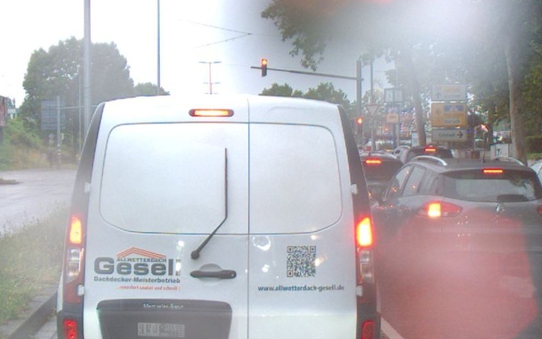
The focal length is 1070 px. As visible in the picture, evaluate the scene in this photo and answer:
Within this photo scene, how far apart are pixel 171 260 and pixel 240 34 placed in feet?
3.81

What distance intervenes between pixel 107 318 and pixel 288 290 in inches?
36.4

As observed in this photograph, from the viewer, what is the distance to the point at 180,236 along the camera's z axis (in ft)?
17.9

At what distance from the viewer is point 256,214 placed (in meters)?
5.49

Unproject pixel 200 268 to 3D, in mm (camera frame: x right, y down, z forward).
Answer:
(-359, 479, 5454)

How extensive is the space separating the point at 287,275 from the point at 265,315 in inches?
8.9

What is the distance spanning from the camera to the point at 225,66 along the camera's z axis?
546 centimetres

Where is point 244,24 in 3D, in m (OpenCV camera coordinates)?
(-0.13, -0.70, 5.44)

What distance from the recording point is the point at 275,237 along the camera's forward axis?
216 inches

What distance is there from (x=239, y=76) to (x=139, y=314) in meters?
1.27

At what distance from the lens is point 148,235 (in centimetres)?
546

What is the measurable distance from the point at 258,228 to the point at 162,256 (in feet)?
1.66

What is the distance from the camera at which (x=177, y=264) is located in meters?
5.44

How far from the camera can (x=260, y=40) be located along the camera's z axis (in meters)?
5.50

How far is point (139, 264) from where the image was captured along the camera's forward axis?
5439 millimetres

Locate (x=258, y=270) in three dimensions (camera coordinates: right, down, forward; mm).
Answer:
(-63, 487, 5466)

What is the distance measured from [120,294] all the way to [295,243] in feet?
3.05

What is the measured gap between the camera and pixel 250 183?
5.47 metres
